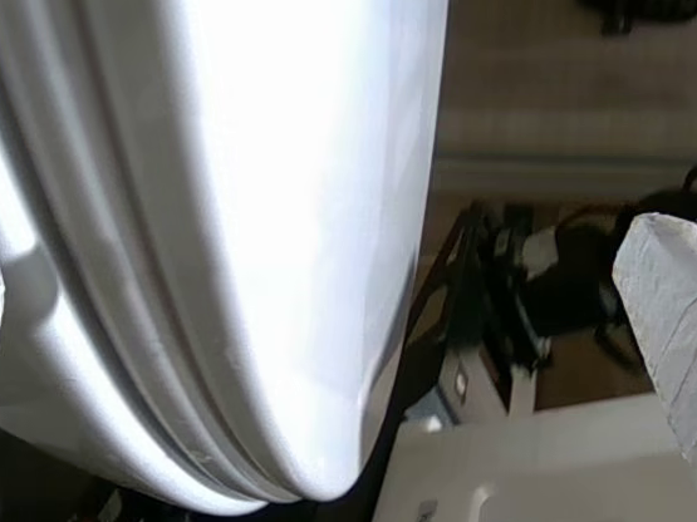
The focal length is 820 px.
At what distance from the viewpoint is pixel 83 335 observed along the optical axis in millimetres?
175

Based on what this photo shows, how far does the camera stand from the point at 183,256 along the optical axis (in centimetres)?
16.3

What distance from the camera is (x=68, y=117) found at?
0.14 meters

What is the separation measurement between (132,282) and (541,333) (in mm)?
574

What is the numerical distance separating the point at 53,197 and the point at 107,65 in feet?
0.10

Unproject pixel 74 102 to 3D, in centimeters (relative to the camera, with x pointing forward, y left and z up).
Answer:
(13.9, 4.8, 2.8)

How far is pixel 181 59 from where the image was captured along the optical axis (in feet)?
0.45

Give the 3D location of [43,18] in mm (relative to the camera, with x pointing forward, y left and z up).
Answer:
(129, 50, 39)

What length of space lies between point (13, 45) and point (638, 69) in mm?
1698

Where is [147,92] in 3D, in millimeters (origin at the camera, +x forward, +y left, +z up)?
(140, 35, 29)

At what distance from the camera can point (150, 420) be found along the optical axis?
203 mm

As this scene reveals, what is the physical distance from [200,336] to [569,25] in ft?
5.40

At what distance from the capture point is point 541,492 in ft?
1.36

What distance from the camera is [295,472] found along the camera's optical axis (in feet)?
0.76

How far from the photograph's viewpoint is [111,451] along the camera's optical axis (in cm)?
20.4

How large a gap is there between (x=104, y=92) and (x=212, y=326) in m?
0.06

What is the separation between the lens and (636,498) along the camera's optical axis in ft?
1.32
